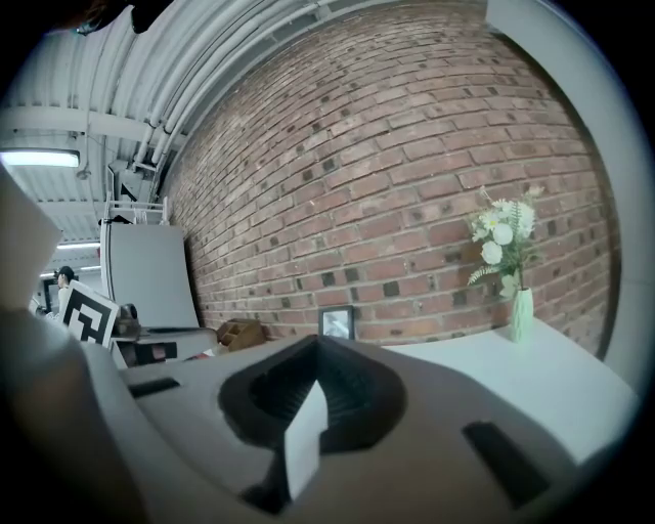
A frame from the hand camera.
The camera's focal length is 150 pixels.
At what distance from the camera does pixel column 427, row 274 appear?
~34.7 centimeters

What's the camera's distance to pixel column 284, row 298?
~55.8 centimeters

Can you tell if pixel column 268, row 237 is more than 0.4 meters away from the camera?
yes

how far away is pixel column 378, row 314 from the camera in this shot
~41.1 centimeters

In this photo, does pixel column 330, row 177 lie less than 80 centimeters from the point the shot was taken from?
yes

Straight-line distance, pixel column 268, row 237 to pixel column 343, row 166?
~36.3 centimeters

